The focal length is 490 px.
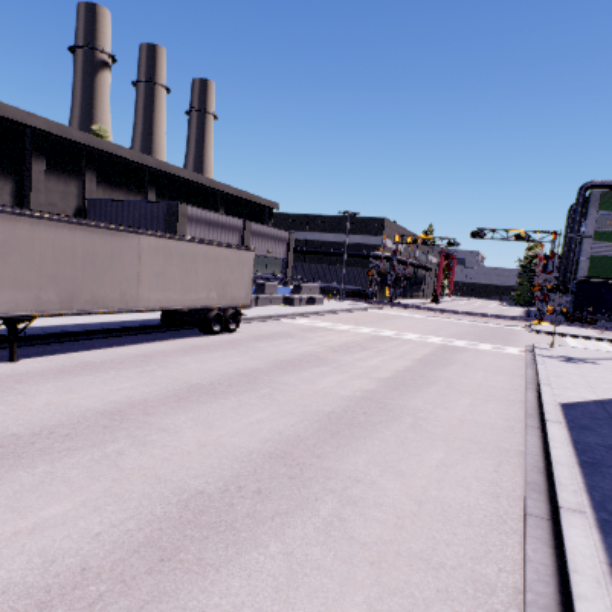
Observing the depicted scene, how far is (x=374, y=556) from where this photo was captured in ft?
17.5

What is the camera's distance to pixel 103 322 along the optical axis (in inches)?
808

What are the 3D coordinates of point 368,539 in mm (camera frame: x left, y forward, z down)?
(-762, 5685, 2843)

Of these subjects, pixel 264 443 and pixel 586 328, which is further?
pixel 586 328

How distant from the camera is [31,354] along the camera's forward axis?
1437 cm

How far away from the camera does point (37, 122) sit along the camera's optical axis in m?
30.8

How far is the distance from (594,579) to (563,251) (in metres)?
73.0

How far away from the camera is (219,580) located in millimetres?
4694

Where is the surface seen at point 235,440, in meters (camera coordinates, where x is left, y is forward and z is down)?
(1.26, 8.71, 2.46)

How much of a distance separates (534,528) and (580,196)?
59295 millimetres

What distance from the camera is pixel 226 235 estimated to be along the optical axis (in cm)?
3714

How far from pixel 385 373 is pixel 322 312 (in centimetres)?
2236

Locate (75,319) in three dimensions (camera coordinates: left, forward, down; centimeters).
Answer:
(960, 2069, 67)

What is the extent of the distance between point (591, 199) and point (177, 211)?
153 feet

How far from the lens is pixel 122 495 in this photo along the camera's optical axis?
6.31 meters

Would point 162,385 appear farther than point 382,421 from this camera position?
Yes

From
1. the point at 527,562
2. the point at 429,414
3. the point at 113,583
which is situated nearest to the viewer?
the point at 113,583

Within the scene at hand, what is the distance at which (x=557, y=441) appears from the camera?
9.33 meters

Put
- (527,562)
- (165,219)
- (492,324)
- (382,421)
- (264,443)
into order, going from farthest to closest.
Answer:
(492,324) > (165,219) > (382,421) > (264,443) > (527,562)

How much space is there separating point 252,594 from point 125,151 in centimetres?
3769

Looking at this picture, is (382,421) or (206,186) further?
(206,186)

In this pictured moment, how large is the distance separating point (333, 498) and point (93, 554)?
10.3 ft

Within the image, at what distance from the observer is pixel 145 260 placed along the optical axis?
17.1 metres
